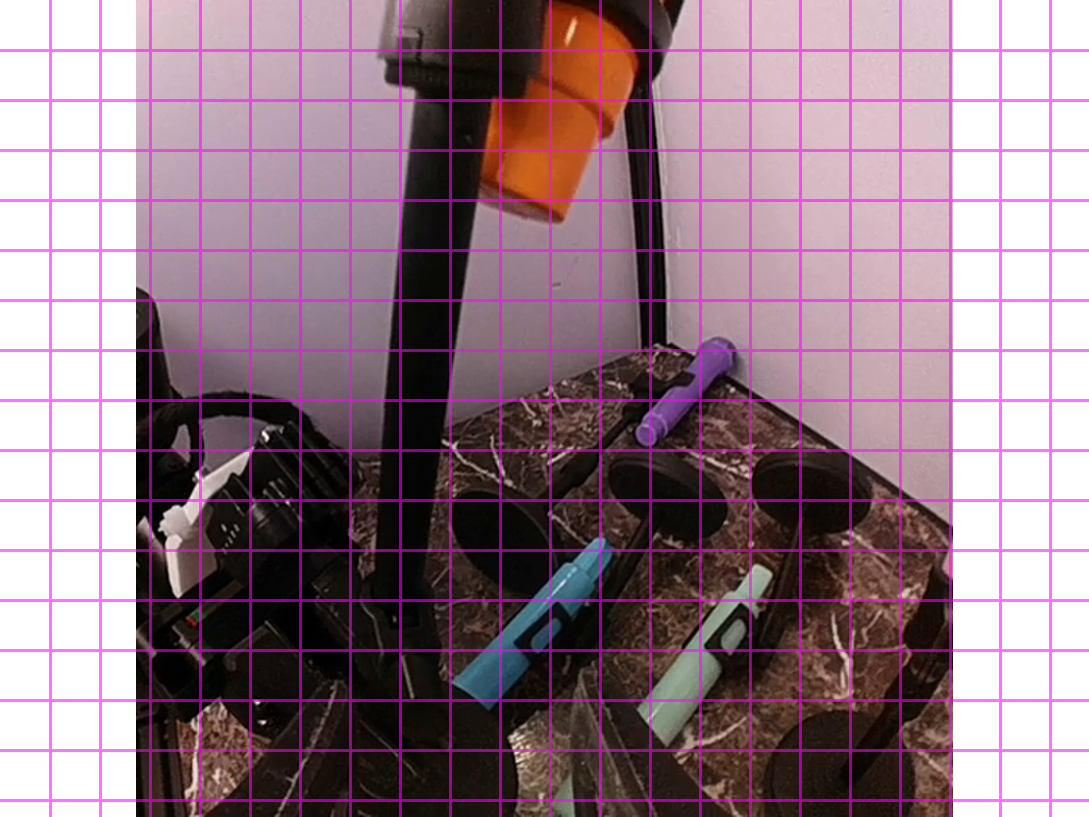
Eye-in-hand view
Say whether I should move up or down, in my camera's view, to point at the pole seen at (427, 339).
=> up
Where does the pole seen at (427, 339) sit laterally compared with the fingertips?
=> left by 0.3 in
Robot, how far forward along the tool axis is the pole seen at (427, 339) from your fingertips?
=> about 1.3 in
